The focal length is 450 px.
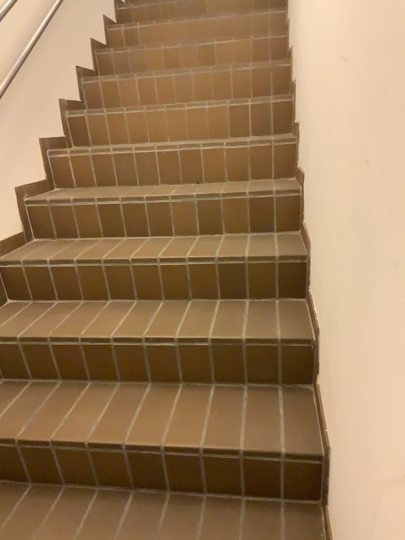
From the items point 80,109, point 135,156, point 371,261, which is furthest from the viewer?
point 80,109

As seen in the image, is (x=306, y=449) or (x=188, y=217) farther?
(x=188, y=217)

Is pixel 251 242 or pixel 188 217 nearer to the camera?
pixel 251 242

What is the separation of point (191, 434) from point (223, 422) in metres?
0.10

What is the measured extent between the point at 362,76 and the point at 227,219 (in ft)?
3.87

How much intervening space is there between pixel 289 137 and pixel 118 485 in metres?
1.61

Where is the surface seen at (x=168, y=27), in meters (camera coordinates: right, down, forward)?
(-0.23, -1.63, 3.09)

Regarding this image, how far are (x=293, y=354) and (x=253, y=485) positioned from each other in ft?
1.27

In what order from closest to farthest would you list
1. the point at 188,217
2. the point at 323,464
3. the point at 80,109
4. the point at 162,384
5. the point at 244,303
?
the point at 323,464 → the point at 162,384 → the point at 244,303 → the point at 188,217 → the point at 80,109

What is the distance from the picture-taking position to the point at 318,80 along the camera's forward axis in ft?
3.97

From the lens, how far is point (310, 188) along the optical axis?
4.62ft

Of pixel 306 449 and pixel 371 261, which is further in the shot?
pixel 306 449

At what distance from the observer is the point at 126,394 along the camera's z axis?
144cm

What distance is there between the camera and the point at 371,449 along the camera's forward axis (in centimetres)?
62

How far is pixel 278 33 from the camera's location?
9.32 ft

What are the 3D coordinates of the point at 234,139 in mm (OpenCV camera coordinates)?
(152, -585, 2098)

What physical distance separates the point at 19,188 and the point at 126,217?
476mm

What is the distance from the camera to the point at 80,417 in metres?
1.33

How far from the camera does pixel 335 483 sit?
0.95 metres

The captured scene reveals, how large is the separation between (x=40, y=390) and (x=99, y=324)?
0.28m

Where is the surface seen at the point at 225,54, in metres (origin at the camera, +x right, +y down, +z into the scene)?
(0.15, -1.27, 2.73)

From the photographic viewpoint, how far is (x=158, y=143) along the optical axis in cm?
211

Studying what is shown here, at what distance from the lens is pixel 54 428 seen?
4.25 feet
